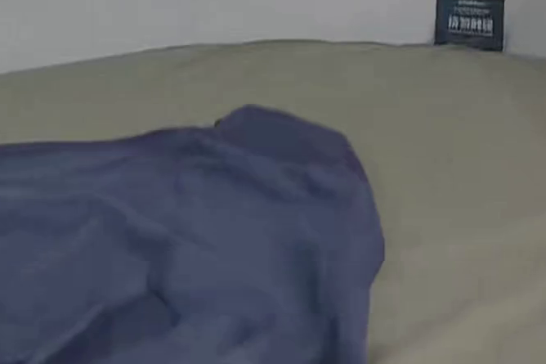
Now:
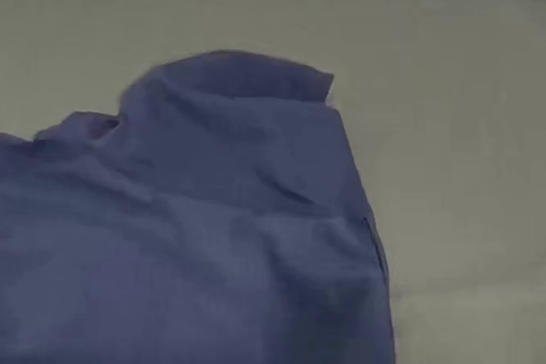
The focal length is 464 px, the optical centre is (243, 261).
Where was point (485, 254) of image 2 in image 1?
[442, 224]
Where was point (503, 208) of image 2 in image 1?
[455, 199]
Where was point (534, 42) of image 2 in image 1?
[484, 97]
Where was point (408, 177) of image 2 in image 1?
[387, 188]
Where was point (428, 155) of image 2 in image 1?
[401, 175]
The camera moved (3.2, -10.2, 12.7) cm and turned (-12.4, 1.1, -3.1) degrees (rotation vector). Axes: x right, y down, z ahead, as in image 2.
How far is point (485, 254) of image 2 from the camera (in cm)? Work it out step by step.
Match in image 1: (442, 224)
Lens distortion: too large to triangulate
Depth ≈ 24.9 cm
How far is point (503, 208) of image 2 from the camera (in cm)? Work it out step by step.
Match in image 1: (455, 199)
Lens distortion: too large to triangulate
Depth ≈ 27.1 cm
